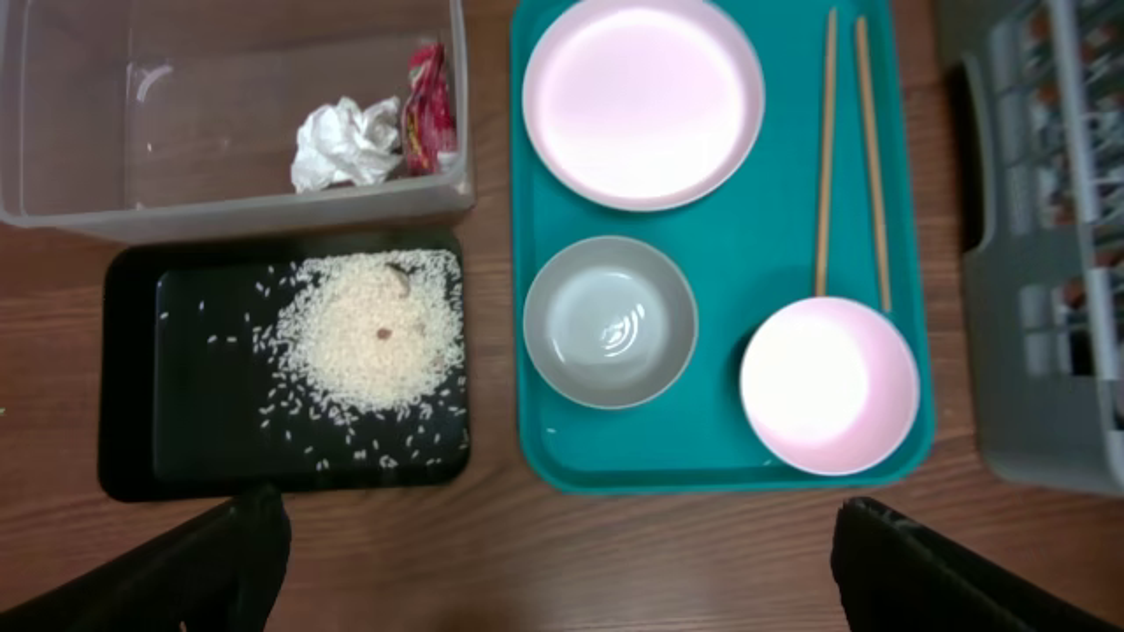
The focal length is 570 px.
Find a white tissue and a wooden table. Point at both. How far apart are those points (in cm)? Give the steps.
White tissue: at (343, 141), depth: about 41.9 cm
Wooden table: at (36, 376), depth: about 44.8 cm
Offset across the image: about 31.2 cm
Depth offset = 44.8 - 41.9 = 2.9 cm
Straight-line distance = sqrt(offset across the image^2 + depth offset^2) = sqrt(31.2^2 + 2.9^2) = 31.3 cm
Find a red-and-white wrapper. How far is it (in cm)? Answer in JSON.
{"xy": [425, 106], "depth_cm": 43.7}
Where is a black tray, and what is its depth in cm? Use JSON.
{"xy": [132, 353], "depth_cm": 42.7}
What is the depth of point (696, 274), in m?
0.441
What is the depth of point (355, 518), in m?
0.431
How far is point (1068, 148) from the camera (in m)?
0.351
